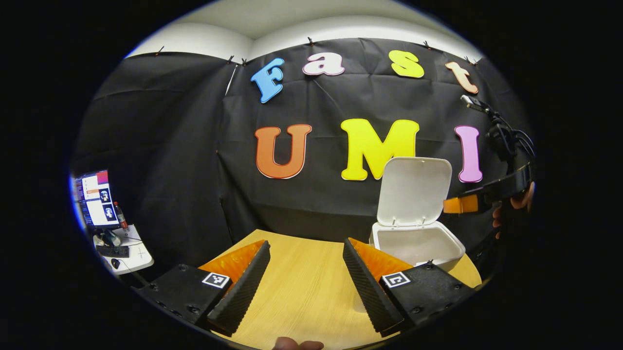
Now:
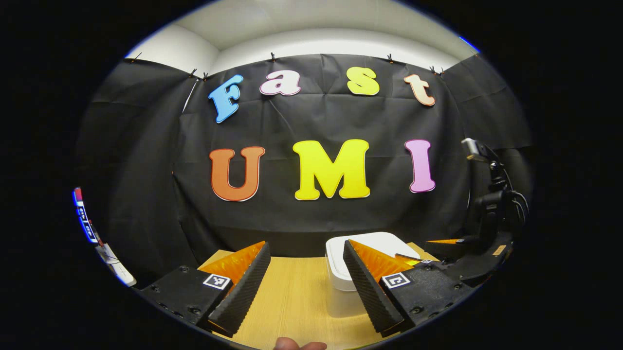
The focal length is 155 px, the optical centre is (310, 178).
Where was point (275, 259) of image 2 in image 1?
[313, 242]
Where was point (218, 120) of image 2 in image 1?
[262, 100]
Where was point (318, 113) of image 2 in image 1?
[365, 92]
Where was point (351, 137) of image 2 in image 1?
[401, 117]
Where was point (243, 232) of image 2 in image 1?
[285, 210]
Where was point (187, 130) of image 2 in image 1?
[230, 111]
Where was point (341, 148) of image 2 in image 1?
[391, 128]
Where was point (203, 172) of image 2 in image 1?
[248, 150]
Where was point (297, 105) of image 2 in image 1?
[343, 84]
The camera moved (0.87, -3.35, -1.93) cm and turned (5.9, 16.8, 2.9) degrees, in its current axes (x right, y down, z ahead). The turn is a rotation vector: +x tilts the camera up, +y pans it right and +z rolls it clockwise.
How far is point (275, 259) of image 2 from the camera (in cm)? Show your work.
Same point in image 1: (313, 242)
Lens distortion: too large to triangulate
Depth ≈ 61.0 cm
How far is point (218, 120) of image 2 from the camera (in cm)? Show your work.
Same point in image 1: (262, 100)
Lens distortion: too large to triangulate
Depth ≈ 62.9 cm
